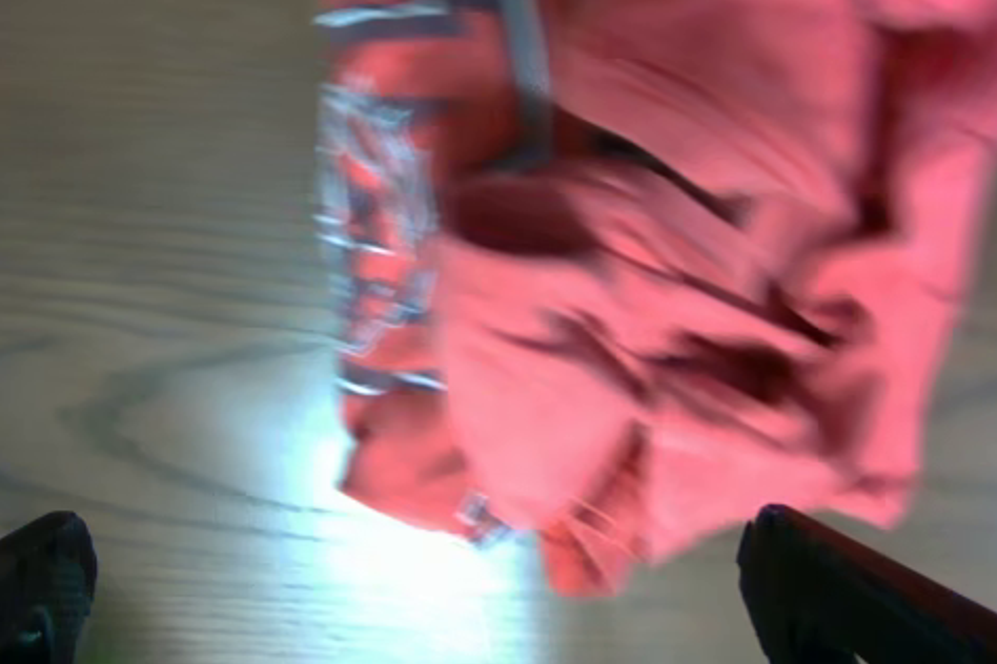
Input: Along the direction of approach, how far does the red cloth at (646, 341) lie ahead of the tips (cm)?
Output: 8.9
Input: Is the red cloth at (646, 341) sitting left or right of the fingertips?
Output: right
